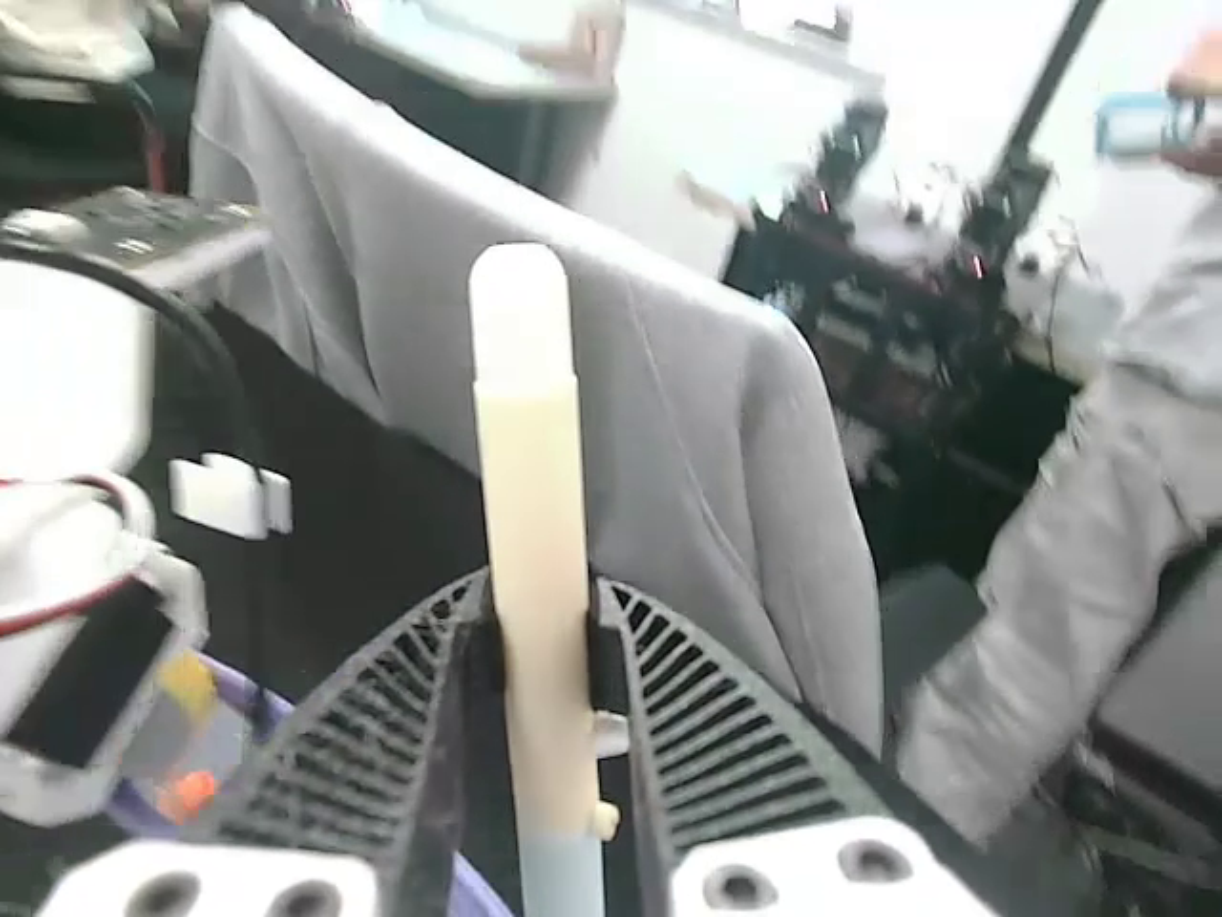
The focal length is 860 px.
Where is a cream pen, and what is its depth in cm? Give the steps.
Position in the image: (526, 423)
Opposite edges: (491, 585), (586, 577)
Size in the image = sqrt((586 - 491)^2 + (585 - 577)^2) = 95 px
True size: about 1.3 cm
Depth = focal length * true size / size in the image = 860 * 1.3 / 95 = 11.8 cm
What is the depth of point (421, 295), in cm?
54.2
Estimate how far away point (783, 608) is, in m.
0.49
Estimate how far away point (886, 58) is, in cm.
173.0
